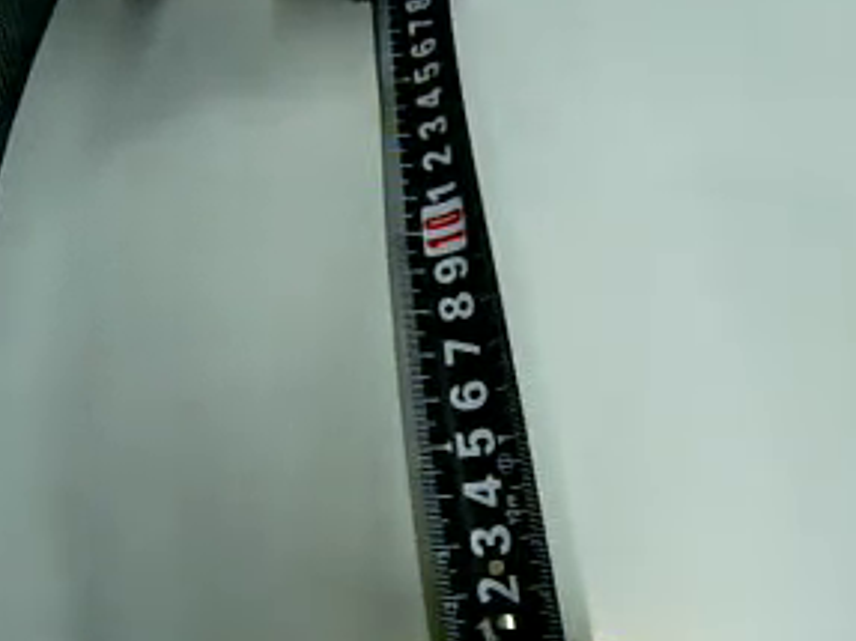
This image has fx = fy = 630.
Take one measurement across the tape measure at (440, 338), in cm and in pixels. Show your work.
True span ≈ 2.2 cm
Edges: (399, 346), (505, 326)
Span in the image = √((505 − 399)² + (346 − 326)²) = 108 px
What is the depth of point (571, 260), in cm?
14.9
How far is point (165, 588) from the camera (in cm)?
12.6
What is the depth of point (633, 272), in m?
0.148
